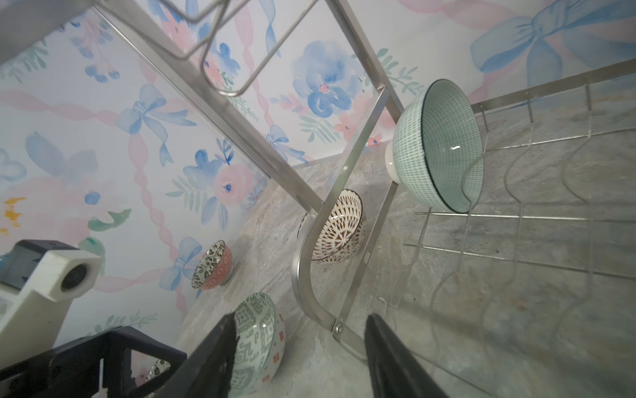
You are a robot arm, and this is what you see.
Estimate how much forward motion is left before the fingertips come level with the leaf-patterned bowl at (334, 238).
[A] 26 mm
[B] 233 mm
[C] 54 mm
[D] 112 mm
B
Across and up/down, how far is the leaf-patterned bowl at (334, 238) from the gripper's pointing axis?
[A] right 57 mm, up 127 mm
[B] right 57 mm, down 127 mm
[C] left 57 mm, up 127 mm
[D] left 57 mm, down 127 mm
B
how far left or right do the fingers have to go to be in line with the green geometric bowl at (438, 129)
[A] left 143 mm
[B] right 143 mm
B
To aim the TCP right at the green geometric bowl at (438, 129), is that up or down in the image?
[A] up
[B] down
A
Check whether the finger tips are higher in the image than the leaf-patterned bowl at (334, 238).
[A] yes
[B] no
B
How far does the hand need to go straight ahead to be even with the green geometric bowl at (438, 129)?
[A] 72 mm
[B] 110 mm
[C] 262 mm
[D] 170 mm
D
